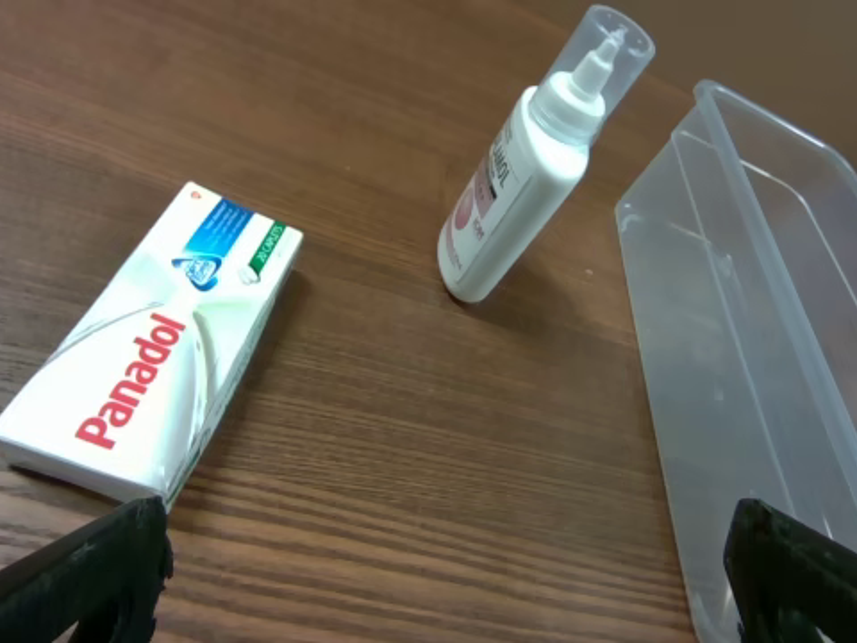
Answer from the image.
Answer right or left: where is the container located at (804, 356) relative to the small white bottle located at (531, 170) in the photo? Right.
Moving the container located at (804, 356) toward the small white bottle located at (531, 170): up or down, as seen in the picture? Up.
